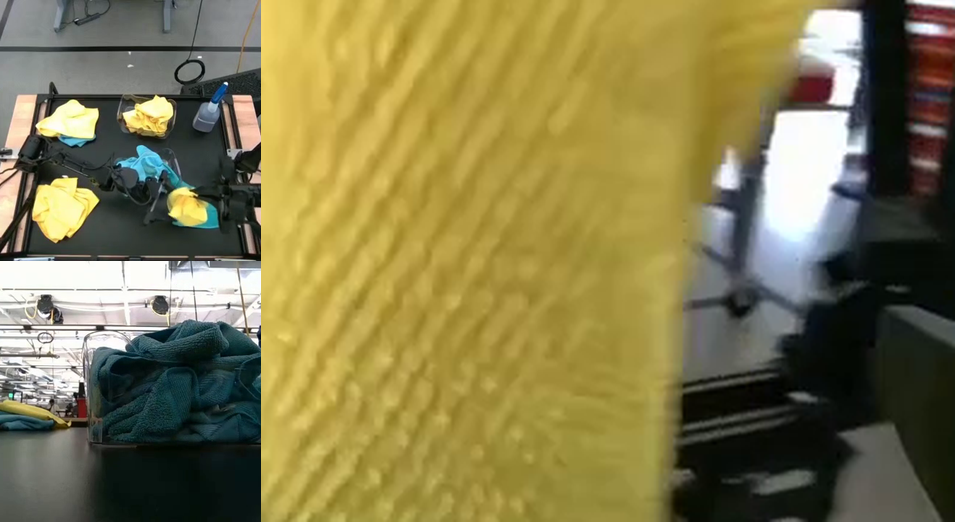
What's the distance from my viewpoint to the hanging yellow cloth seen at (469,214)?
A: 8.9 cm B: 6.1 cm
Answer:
B
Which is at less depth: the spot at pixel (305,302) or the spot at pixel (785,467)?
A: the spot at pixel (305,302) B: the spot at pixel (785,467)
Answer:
A
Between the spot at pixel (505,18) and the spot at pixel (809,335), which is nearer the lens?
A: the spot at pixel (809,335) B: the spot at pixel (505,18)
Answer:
B
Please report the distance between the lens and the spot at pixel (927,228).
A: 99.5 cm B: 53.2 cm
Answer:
B
